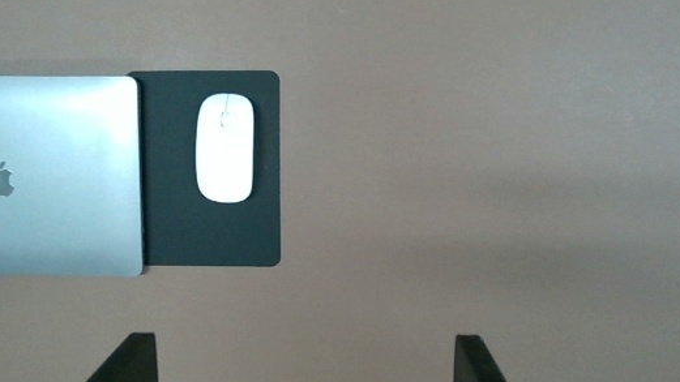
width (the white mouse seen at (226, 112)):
0.059 m
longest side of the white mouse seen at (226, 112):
0.113 m
